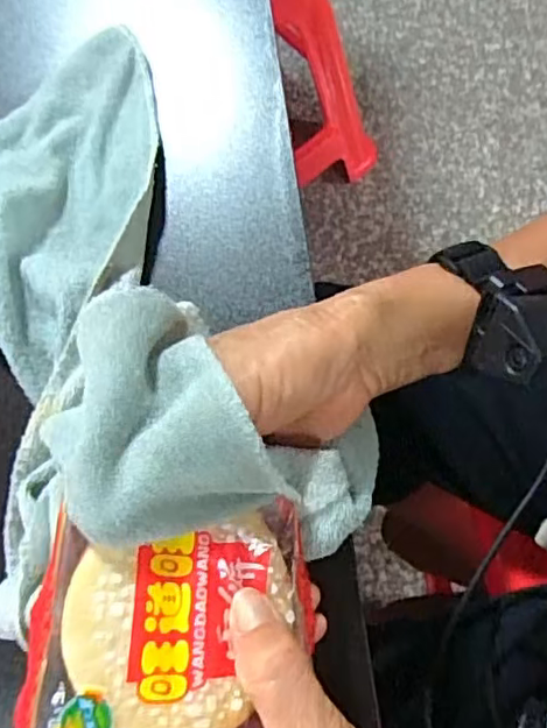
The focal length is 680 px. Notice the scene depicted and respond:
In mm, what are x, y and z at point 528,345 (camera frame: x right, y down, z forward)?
(97, -7, 246)

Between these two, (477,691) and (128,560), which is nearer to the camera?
(128,560)

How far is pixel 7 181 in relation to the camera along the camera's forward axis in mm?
348

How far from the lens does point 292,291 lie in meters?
0.332

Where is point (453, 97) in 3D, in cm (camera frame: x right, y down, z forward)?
(33.9, -50.3, 121.0)

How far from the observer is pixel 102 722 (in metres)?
0.215

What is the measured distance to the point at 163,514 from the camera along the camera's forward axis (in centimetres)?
23.2

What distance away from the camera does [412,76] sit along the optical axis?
122.7 cm

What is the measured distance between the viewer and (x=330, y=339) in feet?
0.860

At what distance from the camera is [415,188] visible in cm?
116.0

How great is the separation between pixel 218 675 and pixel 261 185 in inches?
9.05

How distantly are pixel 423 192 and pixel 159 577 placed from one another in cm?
103.7

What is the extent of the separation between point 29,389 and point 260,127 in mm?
178

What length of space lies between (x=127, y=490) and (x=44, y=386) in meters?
0.105

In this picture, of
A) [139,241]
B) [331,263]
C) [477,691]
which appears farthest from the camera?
[331,263]

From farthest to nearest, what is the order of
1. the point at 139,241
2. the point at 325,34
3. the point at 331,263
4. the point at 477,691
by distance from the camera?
1. the point at 331,263
2. the point at 325,34
3. the point at 477,691
4. the point at 139,241

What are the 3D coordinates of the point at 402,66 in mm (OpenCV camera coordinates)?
(248, -568, 1234)

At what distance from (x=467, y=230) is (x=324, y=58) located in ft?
1.244

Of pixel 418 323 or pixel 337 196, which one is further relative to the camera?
pixel 337 196

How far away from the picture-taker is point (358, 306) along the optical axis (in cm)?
27.4

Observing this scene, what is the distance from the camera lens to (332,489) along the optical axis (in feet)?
0.879
